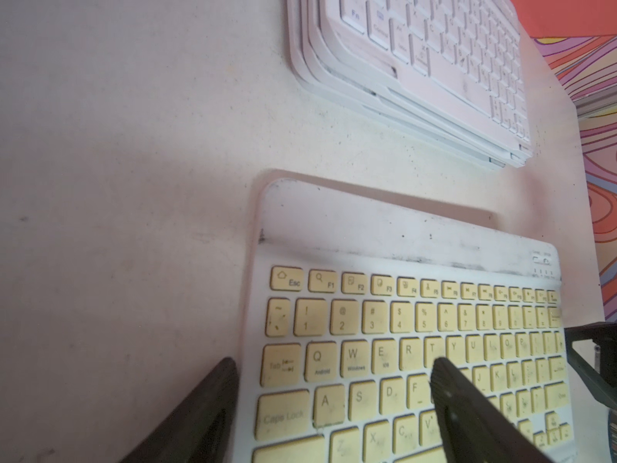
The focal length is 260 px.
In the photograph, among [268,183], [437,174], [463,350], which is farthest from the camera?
[437,174]

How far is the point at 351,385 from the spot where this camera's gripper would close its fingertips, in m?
0.022

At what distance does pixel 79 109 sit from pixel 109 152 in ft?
0.044

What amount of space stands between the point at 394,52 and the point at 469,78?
0.080m

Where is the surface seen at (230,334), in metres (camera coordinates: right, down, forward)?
(-0.029, 0.037, 0.102)

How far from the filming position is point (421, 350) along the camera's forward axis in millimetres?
128

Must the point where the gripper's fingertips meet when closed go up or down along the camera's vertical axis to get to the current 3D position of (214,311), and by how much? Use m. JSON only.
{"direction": "up", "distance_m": 0.021}

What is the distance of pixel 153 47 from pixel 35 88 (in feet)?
0.119

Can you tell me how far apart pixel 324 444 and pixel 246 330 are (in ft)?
0.175

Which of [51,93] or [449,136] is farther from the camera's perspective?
[449,136]

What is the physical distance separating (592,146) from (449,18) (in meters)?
0.651

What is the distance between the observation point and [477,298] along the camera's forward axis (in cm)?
14.9

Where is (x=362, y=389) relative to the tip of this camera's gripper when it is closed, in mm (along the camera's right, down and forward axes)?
(14, 16, 17)

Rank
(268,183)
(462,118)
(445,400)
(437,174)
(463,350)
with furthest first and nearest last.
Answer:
(437,174), (462,118), (463,350), (268,183), (445,400)

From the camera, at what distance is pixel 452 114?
0.513 feet

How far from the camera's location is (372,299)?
12.1 cm

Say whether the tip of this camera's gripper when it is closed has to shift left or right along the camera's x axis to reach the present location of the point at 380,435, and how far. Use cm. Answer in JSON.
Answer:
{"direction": "right", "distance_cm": 2.2}

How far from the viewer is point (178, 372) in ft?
0.304

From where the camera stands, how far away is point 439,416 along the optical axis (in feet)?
0.284

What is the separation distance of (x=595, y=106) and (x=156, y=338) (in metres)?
0.856

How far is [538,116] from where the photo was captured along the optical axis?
13.63 inches

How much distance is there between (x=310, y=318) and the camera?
10.9cm

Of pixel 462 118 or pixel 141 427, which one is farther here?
pixel 462 118

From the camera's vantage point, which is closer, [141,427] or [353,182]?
[141,427]

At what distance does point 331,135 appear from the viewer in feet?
0.445

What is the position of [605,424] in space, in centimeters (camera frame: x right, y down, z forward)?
(47.9, 29.2, 37.3)

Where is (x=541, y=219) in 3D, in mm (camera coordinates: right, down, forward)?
(296, -14, 299)
